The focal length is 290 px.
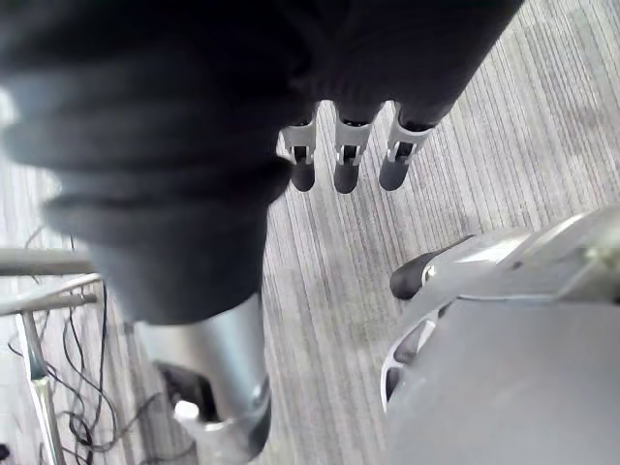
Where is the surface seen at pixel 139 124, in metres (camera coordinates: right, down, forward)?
(-0.026, -0.019, 0.046)

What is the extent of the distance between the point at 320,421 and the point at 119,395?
544mm

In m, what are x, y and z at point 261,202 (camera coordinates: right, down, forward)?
(-0.009, -0.009, 0.061)

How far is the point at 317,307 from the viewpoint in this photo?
0.63m

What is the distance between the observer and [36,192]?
2.960 ft

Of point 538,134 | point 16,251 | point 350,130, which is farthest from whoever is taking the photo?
point 538,134

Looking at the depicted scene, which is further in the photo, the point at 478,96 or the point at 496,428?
the point at 478,96

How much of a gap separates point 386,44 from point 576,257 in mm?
107

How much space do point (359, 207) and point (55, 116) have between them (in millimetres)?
590

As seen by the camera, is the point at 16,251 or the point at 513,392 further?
the point at 16,251

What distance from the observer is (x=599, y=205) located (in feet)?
1.66

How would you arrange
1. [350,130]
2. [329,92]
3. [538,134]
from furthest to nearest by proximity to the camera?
[538,134], [350,130], [329,92]

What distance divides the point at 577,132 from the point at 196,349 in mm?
726

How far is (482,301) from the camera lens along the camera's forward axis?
134 millimetres

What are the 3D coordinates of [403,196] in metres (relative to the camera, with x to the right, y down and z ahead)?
(0.201, -0.096, 0.588)

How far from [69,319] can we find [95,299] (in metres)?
0.12

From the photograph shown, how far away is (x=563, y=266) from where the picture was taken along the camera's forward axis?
0.361 ft

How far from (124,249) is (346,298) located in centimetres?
57.8

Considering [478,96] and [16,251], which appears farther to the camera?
[478,96]

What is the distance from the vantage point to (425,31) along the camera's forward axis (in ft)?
0.20

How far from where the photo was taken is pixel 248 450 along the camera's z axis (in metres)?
0.10

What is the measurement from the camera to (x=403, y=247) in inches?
22.98

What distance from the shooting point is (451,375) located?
12.2cm
